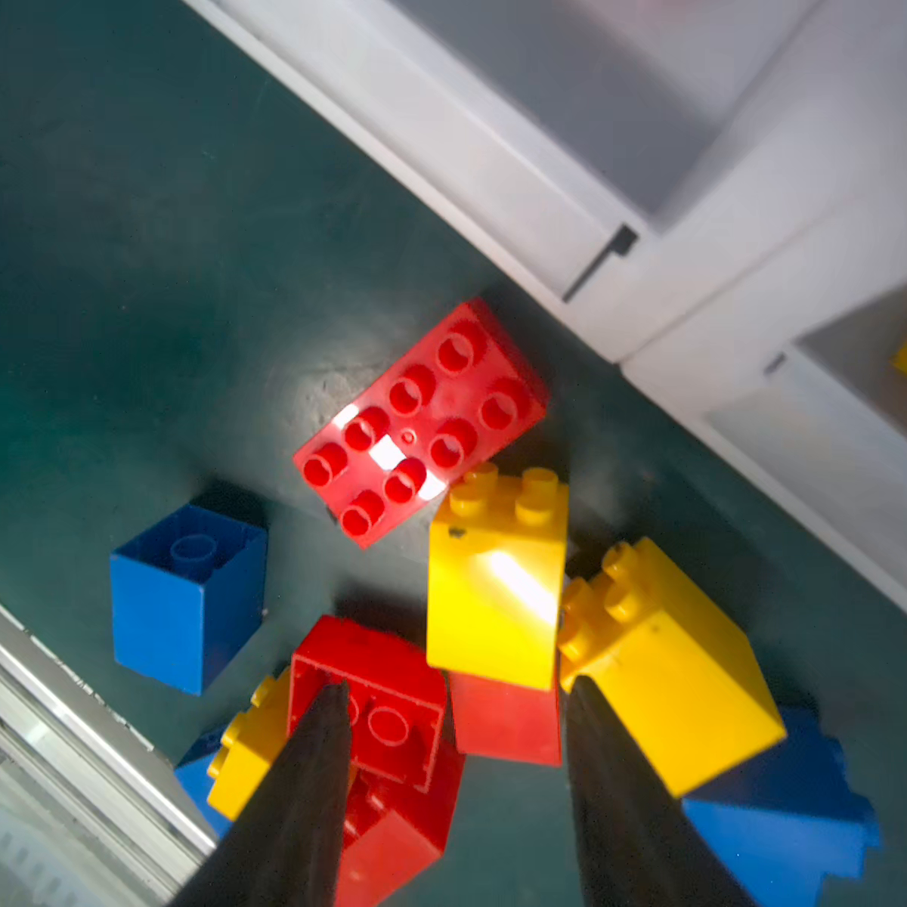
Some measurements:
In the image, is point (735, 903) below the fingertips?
Yes.

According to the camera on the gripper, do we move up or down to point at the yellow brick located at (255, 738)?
Head down to aim at the yellow brick located at (255, 738).

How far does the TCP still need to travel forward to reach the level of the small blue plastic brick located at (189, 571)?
Around 5.7 cm to go.

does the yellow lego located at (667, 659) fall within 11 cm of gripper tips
Yes.

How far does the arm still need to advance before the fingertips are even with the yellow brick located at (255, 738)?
Roughly 4.1 cm.

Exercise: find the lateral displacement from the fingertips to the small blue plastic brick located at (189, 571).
Best guess: 7.5 cm to the left.

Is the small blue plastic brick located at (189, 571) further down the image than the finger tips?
No.

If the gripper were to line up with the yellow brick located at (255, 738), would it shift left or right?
Looks like left.

